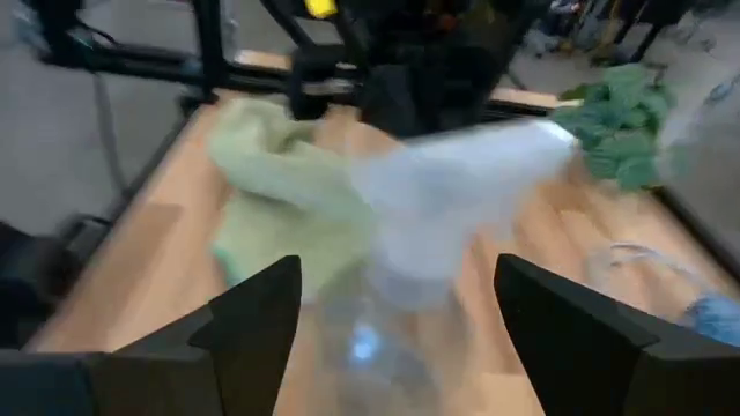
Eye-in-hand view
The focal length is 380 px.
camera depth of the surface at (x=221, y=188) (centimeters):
45.5
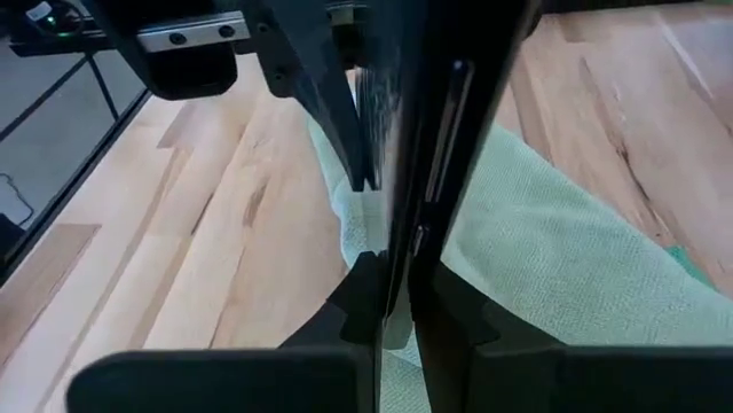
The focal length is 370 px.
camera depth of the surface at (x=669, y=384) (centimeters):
3.4
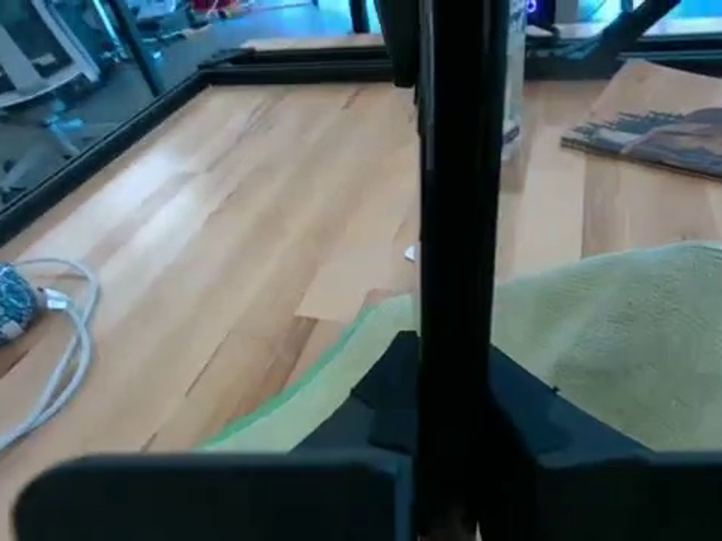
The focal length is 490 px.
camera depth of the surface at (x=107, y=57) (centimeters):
342.7
